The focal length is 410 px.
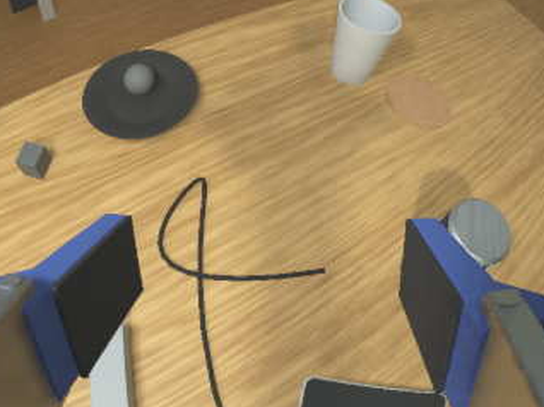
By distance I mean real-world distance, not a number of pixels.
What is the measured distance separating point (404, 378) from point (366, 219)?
18.2 cm

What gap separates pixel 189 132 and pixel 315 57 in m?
0.225

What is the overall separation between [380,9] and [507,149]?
0.279 m

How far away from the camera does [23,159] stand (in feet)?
1.326

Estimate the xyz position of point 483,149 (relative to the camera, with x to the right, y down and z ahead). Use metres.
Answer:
(0.300, -0.070, 0.520)

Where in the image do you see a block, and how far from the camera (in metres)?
(113, 383), 0.322 metres

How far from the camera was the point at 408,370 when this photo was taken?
1.239 feet

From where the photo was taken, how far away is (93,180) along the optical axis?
437mm

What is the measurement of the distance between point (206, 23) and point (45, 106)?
1283 mm

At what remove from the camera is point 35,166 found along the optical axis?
40.4 cm

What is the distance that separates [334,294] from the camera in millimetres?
410

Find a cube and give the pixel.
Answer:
(33,159)

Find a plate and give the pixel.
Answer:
(142, 110)

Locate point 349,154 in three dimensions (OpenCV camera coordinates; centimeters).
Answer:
(9.6, -5.9, 49.1)

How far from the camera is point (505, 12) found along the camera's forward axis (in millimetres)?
713

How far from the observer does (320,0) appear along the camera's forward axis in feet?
2.084

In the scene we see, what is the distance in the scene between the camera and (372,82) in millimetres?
554
